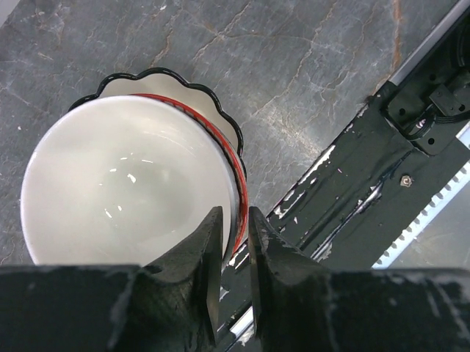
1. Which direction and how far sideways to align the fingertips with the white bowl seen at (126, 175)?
5.9cm to the left
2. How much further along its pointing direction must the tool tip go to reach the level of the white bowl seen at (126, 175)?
approximately 2.0cm
